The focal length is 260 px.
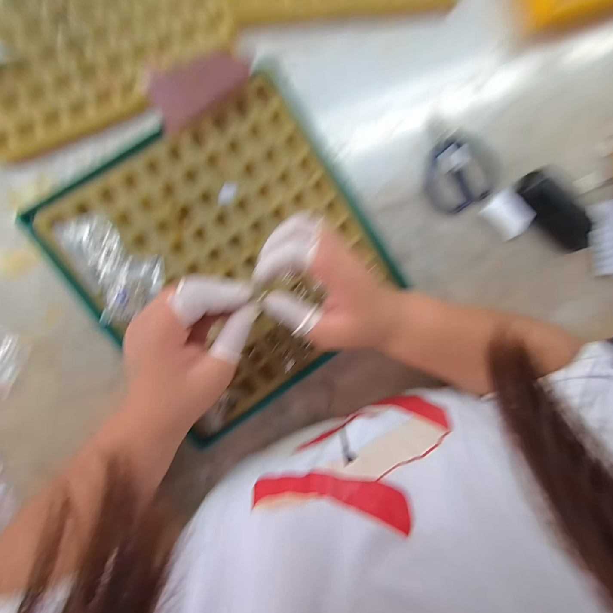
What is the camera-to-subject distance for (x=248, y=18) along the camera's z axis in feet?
0.858

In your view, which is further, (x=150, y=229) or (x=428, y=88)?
(x=428, y=88)

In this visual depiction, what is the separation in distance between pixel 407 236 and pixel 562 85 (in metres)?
0.274

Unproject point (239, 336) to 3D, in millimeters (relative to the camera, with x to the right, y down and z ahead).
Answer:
(-47, 21, 181)

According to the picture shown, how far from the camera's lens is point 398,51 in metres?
0.294

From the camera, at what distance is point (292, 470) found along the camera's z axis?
8.94 inches

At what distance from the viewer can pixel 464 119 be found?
0.984 ft

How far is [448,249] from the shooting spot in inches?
12.17

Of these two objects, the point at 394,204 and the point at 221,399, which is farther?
the point at 394,204

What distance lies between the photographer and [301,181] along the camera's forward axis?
0.264 metres

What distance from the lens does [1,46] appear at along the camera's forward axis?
23.1cm

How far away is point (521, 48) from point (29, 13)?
0.507 m

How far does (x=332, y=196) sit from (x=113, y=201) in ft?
0.689

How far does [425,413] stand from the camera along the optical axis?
0.248 meters

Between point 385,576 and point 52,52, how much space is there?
496 millimetres

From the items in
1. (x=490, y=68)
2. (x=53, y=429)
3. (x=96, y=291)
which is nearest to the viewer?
(x=96, y=291)

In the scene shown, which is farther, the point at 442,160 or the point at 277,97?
the point at 442,160

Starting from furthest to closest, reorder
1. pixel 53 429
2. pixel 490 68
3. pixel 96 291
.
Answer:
pixel 490 68, pixel 53 429, pixel 96 291

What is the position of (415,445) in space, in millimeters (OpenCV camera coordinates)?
(90, 115, 214)

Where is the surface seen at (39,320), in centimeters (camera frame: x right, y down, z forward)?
(-26.8, 1.4, 26.0)

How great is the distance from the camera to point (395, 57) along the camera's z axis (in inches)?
11.61

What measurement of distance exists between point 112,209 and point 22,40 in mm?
168

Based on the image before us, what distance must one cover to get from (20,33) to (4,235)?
0.185 m
